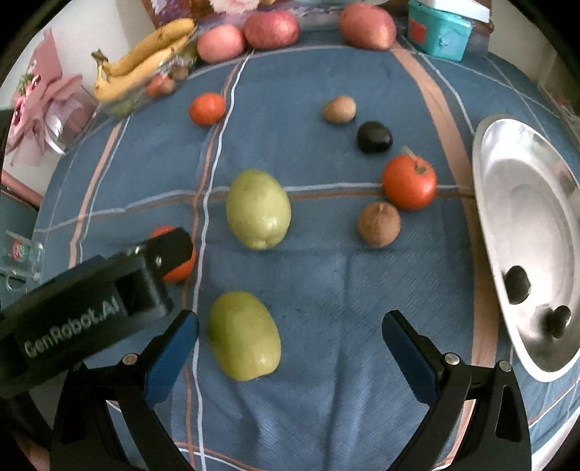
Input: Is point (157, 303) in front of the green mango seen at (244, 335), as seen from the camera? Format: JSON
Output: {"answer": true}
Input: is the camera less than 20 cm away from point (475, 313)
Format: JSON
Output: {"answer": true}
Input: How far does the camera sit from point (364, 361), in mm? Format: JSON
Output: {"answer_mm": 112}
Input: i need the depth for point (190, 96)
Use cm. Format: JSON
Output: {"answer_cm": 20.8}
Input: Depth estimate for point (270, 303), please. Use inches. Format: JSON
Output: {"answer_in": 5.2}
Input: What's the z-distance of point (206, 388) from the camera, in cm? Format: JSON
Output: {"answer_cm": 12.3}
